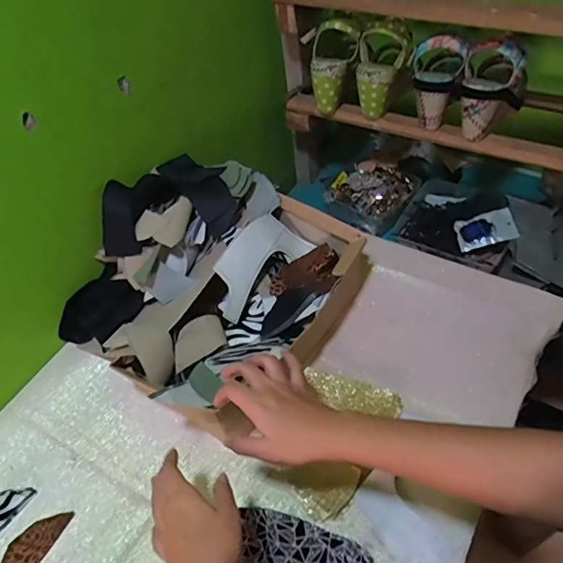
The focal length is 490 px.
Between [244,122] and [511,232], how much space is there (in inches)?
21.54

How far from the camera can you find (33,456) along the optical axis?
637 mm

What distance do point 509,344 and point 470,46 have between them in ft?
1.440

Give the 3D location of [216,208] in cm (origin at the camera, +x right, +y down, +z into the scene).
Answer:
(-9.8, -11.0, 72.9)

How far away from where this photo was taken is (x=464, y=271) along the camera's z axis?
74.5 centimetres

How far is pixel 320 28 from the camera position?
2.660 ft

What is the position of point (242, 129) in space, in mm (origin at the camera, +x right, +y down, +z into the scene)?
(-79, -304, 980)

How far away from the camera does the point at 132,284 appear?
73.0 centimetres

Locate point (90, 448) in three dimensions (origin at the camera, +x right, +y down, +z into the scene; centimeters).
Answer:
(-24.9, 21.8, 63.9)

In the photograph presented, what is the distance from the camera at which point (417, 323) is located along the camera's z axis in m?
0.718

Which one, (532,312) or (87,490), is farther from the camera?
(532,312)

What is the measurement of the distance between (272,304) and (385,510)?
307 millimetres

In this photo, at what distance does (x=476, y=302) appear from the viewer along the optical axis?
0.716 metres

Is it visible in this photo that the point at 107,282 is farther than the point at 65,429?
Yes

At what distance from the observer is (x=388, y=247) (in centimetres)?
79.1

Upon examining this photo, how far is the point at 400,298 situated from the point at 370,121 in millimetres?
328

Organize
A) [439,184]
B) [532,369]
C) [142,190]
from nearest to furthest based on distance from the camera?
[532,369], [142,190], [439,184]

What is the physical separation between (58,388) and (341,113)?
64.8 centimetres

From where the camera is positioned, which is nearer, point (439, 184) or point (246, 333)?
point (246, 333)

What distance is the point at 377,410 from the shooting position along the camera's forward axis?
62.0 cm

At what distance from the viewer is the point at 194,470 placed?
1.989 feet

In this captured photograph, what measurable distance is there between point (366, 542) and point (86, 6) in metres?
0.744

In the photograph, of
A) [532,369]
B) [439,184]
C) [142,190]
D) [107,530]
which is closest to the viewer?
[107,530]
